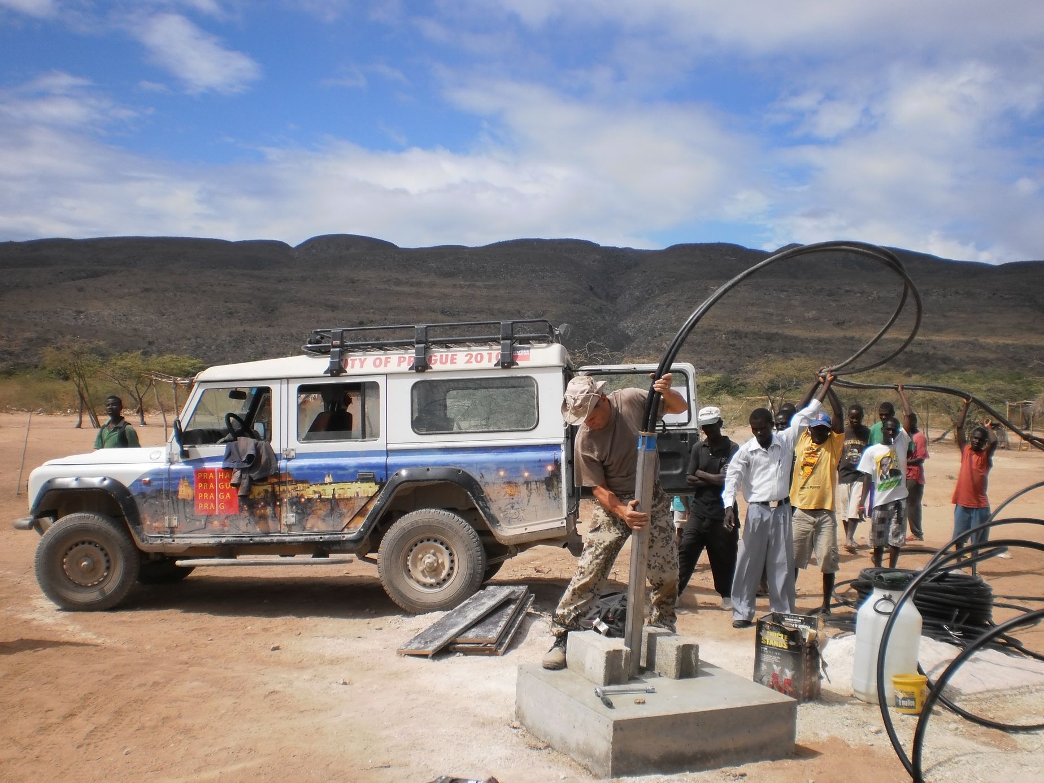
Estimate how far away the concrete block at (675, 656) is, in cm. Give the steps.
Edges: (648, 656), (698, 656)
Physical span ≈ 26.6 cm
Apparent span = 698 - 648 = 50 px
Focal length ≈ 820 px
Distance = focal length × physical span / apparent span = 820 × 26.6 / 50 = 436.2 cm
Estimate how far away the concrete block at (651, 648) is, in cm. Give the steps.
Edges: (665, 628), (641, 667)
Physical span ≈ 24.8 cm
Apparent span = √((665 - 641)² + (667 - 628)²) = 46 px
Distance = focal length × physical span / apparent span = 820 × 24.8 / 46 = 442.1 cm
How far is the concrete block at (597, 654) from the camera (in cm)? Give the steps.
Edges: (566, 657), (629, 657)
Physical span ≈ 32.5 cm
Apparent span = 629 - 566 = 63 px
Distance = focal length × physical span / apparent span = 820 × 32.5 / 63 = 423.0 cm
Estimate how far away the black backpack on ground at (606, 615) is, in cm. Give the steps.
Edges: (581, 619), (626, 619)
Physical span ≈ 29.0 cm
Apparent span = 626 - 581 = 45 px
Distance = focal length × physical span / apparent span = 820 × 29.0 / 45 = 528.4 cm
